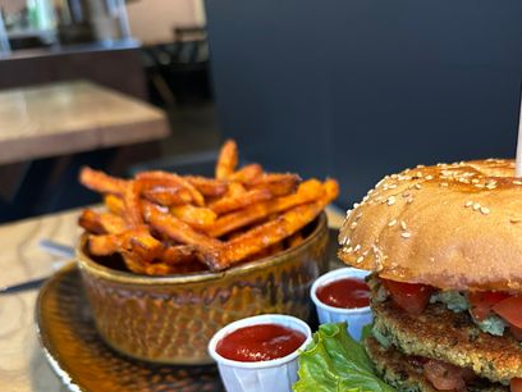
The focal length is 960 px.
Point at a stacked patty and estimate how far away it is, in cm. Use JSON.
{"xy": [503, 364], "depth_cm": 34.7}
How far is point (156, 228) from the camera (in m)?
0.452
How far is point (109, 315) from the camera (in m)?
0.452
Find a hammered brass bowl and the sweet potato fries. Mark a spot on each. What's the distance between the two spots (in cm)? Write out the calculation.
Hammered brass bowl: at (196, 300), depth ≈ 43.5 cm
Sweet potato fries: at (201, 217), depth ≈ 44.9 cm
Offset across the image ≈ 3.9 cm
Depth offset = 44.9 − 43.5 = 1.4 cm
Total distance = √(offset across the image² + depth offset²) = √(3.9² + 1.4²) = 4.1 cm
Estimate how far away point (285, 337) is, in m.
0.424
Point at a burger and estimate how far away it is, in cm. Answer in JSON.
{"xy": [503, 332], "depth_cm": 35.4}
